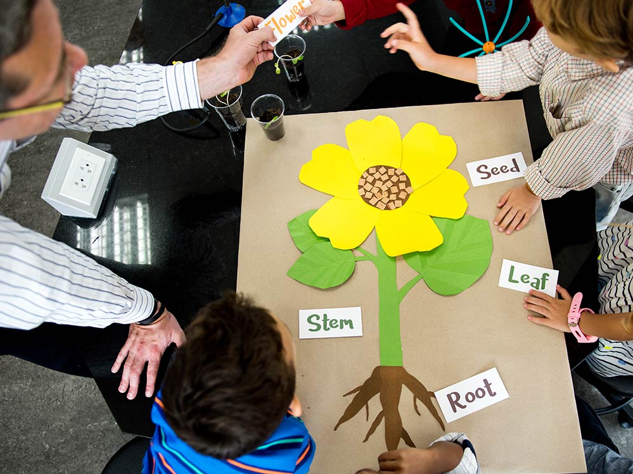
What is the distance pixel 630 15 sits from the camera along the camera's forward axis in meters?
0.85

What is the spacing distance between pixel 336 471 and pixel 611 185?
3.36 feet

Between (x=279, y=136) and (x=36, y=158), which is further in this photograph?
(x=36, y=158)

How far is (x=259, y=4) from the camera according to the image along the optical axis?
1556mm

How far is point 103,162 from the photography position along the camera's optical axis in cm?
132

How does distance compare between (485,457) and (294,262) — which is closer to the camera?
(485,457)

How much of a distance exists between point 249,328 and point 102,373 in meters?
0.53

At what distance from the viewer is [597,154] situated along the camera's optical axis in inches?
42.8

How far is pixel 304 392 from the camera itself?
1084 millimetres

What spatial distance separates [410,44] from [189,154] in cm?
67

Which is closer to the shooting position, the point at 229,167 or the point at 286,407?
the point at 286,407

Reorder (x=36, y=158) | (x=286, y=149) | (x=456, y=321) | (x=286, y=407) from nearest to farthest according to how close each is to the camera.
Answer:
(x=286, y=407) < (x=456, y=321) < (x=286, y=149) < (x=36, y=158)

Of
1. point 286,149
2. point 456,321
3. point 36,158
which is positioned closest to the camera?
point 456,321

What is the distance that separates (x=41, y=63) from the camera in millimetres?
772

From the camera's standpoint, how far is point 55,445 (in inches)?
77.5

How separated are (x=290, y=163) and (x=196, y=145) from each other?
29 cm

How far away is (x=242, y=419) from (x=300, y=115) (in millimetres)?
860

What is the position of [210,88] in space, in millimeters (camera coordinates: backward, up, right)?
(-1278, 383, -274)

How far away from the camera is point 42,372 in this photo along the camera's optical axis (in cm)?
208

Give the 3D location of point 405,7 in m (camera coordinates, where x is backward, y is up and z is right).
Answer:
(-1.30, 0.60, 0.23)

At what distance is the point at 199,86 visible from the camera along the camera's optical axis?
127cm

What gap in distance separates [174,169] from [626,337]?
46.2 inches

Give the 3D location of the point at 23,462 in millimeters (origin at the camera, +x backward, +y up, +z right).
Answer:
(-1953, -892, -1157)
